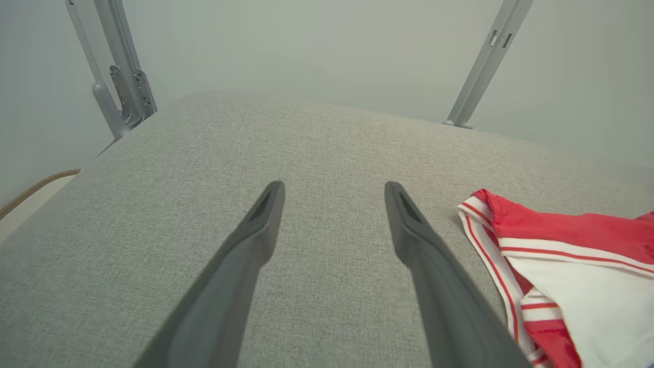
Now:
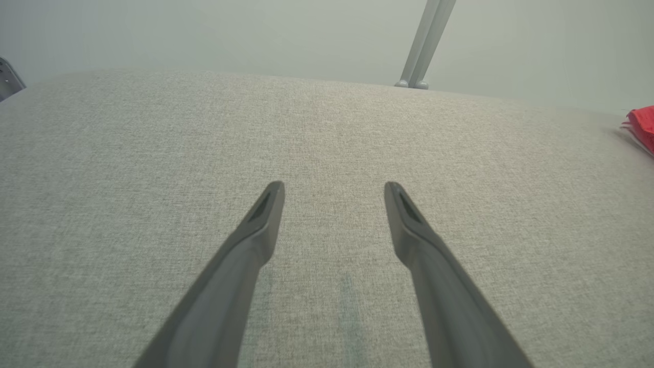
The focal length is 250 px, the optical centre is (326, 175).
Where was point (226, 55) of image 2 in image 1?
[305, 87]
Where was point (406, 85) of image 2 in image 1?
[452, 124]
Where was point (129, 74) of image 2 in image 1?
[256, 96]
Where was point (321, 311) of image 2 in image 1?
[391, 245]
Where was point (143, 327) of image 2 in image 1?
[294, 234]
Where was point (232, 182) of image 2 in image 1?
[334, 170]
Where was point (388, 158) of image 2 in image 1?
[436, 171]
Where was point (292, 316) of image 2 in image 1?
[374, 244]
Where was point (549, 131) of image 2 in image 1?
[571, 170]
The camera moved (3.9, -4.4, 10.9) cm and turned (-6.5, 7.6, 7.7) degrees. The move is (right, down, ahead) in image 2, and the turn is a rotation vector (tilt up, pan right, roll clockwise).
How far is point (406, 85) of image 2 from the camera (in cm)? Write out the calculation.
Match in image 1: (452, 124)
Lens distortion: small
Without the rotation = (452, 124) rotated by (6.5, -7.6, -7.7) degrees = (407, 83)
Parallax in y = 83 - 85 = -2 px, too small to triangulate
Depth by eye ≈ 67.8 cm
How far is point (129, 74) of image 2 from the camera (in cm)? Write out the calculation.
Match in image 1: (256, 96)
Lens distortion: too large to triangulate
Depth by eye ≈ 29.6 cm
